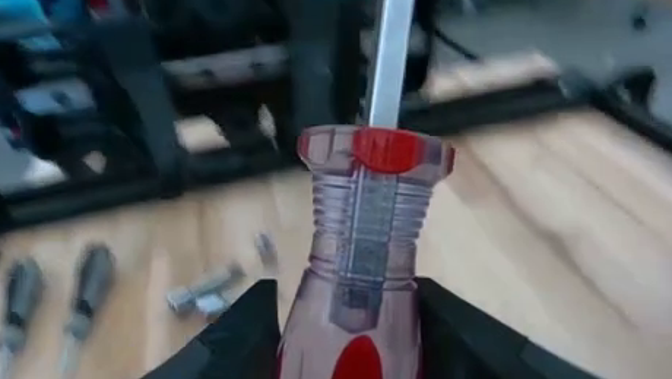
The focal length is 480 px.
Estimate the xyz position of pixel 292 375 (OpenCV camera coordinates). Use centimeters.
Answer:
(-0.8, 3.4, 8.3)

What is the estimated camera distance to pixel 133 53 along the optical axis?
0.166 metres

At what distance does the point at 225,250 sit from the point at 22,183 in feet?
1.010

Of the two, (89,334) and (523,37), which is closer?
(89,334)

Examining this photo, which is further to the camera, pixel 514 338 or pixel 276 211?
pixel 276 211

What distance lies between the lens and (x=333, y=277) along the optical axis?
0.280 ft

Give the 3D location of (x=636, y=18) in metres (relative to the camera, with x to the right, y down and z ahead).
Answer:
(1.866, -1.062, 3.116)

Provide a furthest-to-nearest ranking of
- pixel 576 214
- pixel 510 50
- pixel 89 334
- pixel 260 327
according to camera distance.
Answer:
1. pixel 510 50
2. pixel 576 214
3. pixel 89 334
4. pixel 260 327

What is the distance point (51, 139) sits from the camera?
19.9 cm

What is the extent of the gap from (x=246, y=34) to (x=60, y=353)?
31.9 centimetres

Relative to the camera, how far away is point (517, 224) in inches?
17.46

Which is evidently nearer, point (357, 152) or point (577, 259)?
point (357, 152)

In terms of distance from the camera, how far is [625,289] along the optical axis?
37.2cm

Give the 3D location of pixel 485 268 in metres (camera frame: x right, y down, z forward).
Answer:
(0.125, 0.067, 0.402)

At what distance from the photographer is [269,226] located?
0.474m

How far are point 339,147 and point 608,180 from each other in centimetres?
48.0

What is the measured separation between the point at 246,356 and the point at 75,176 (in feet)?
1.920

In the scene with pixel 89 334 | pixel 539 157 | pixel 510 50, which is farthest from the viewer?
pixel 510 50

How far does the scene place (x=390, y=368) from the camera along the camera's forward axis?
0.272 ft

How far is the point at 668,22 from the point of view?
301.0 cm

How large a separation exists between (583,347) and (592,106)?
373 millimetres

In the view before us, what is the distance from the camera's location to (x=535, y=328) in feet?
1.146

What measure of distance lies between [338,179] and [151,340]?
341 mm
